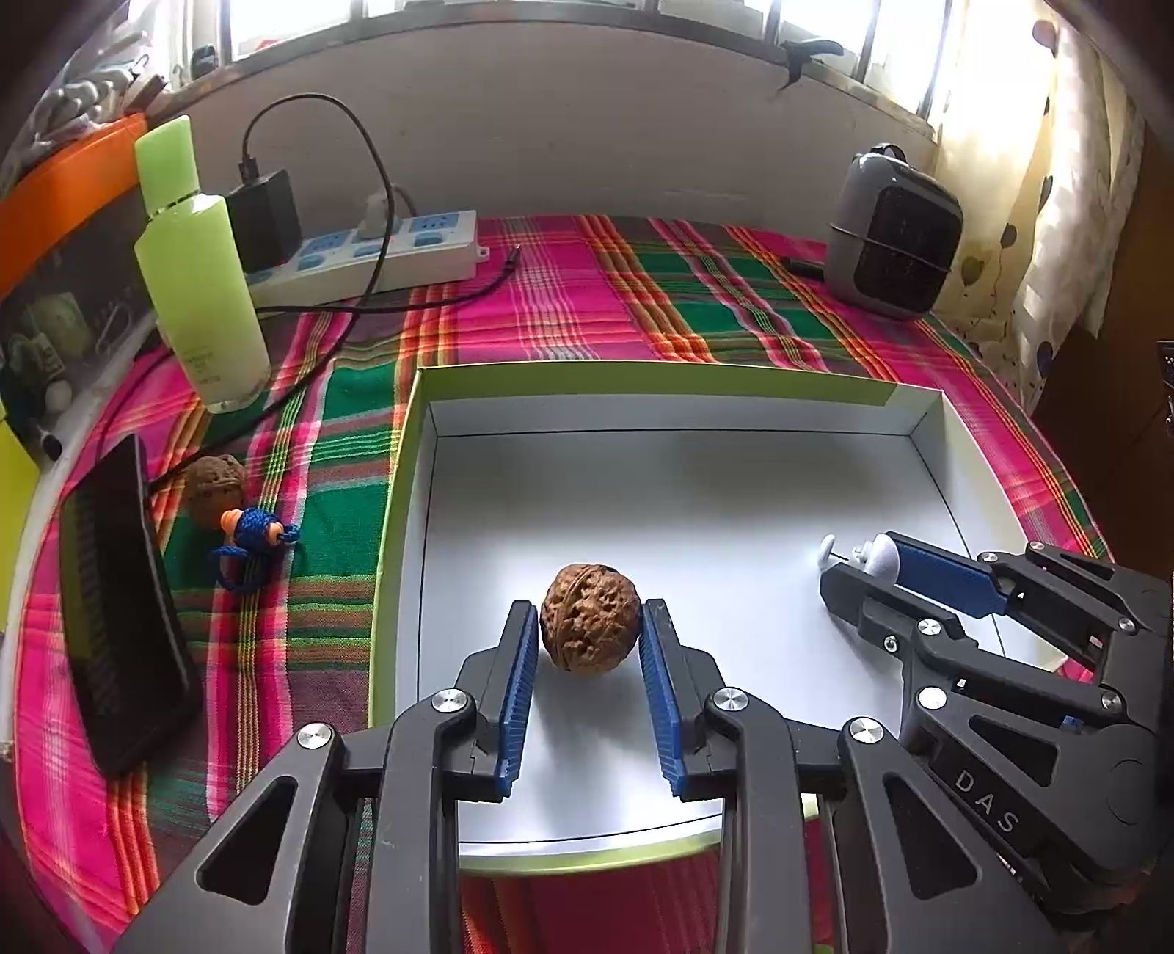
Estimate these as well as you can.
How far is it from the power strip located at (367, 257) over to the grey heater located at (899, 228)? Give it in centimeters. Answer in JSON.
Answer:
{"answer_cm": 37.2}
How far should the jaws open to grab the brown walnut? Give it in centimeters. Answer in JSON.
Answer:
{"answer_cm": 2.6}
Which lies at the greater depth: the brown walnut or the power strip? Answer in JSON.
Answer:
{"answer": "power strip"}
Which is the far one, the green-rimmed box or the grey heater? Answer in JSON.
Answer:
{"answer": "grey heater"}
